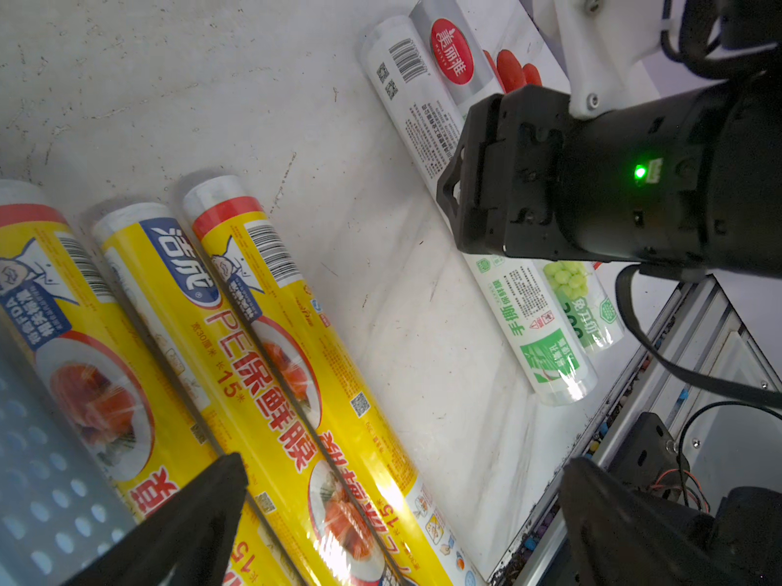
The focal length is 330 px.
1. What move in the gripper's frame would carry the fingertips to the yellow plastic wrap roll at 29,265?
Left: 6.8 inches; up: 1.2 inches; forward: 3.0 inches.
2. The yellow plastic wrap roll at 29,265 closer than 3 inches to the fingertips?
No.
